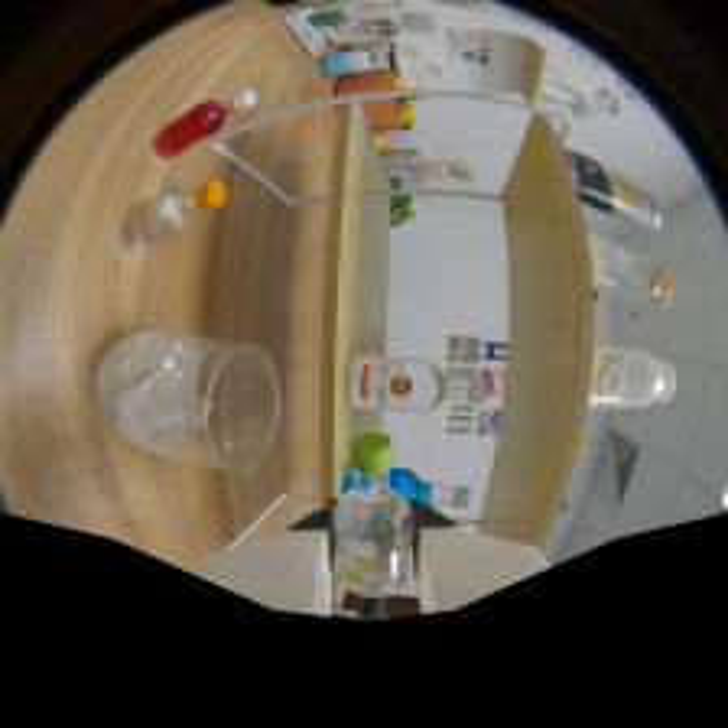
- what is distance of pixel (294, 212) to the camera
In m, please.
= 0.399
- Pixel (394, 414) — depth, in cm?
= 204.4
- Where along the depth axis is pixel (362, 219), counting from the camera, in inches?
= 8.4
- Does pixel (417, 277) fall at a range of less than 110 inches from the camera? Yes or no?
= yes
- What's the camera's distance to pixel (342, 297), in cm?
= 17.9
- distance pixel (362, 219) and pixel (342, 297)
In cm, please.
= 8.6
